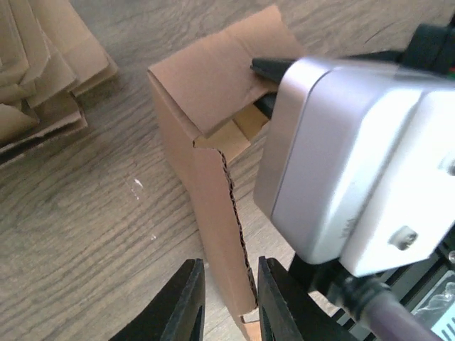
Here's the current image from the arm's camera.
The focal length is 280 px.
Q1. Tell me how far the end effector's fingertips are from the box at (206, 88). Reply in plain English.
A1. The gap between the jaw tips and the box at (206, 88) is about 95 mm.

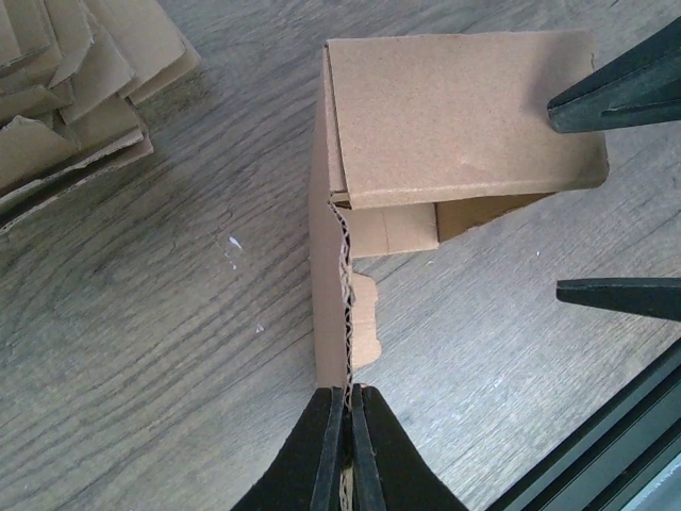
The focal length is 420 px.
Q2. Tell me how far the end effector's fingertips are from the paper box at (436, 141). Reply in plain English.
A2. The gap between the jaw tips and the paper box at (436, 141) is about 82 mm.

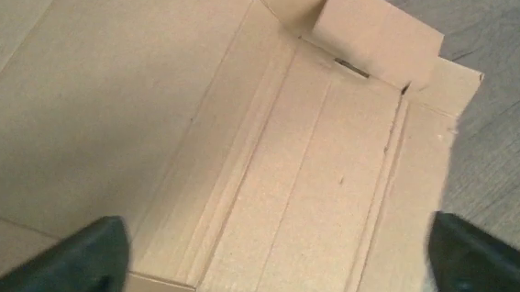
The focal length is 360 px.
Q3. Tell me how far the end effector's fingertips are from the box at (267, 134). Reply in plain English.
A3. The gap between the jaw tips and the box at (267, 134) is about 149 mm.

